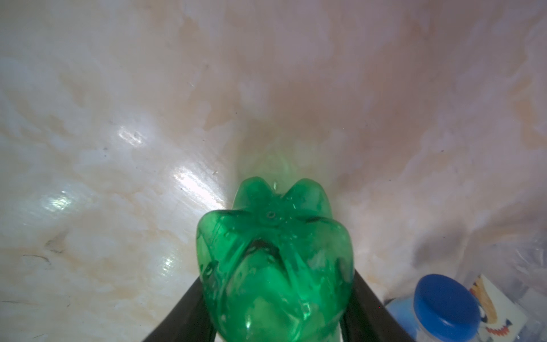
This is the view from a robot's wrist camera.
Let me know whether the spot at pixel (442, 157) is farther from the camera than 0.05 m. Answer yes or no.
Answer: yes
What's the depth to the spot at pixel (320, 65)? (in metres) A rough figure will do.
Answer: 0.08 m
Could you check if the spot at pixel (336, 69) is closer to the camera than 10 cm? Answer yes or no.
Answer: yes
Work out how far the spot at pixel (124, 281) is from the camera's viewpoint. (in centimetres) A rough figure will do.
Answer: 12 cm
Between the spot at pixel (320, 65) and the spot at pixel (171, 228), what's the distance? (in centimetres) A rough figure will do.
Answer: 11 cm
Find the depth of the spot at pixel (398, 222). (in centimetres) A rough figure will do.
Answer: 13 cm
